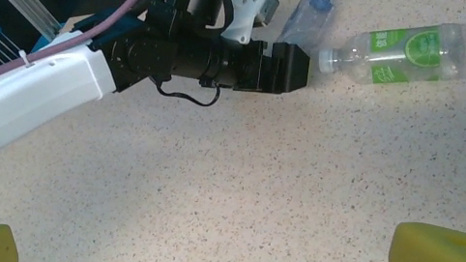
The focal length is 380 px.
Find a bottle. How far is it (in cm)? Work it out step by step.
Pixel: (417, 54)
Edges: (389, 30), (393, 82)
Size in the image = sqrt((393 - 389)^2 + (82 - 30)^2) = 52 px
True size: about 6.4 cm
Distance from the camera = focal length * true size / size in the image = 380 * 6.4 / 52 = 46.8 cm
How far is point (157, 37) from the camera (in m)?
0.368
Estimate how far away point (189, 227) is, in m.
0.478
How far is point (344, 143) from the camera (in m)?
0.461
